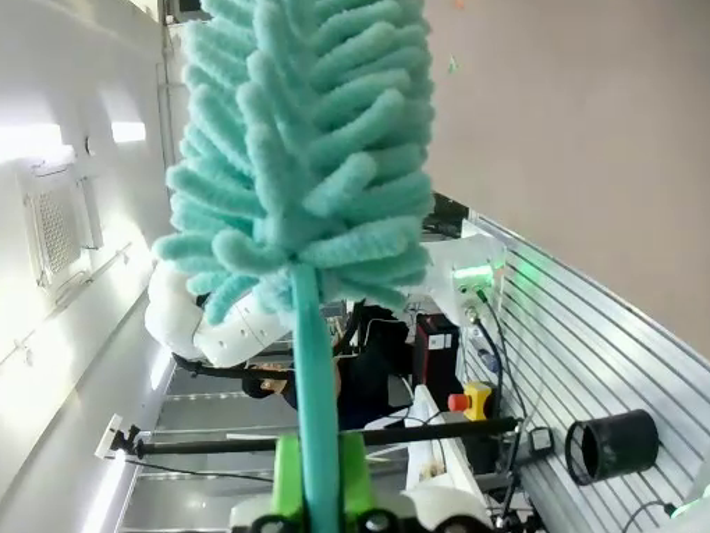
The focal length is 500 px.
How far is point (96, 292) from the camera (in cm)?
363.1
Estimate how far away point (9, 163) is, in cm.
241.0
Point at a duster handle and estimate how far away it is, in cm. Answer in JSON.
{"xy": [313, 388], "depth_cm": 13.1}
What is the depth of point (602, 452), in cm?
48.9
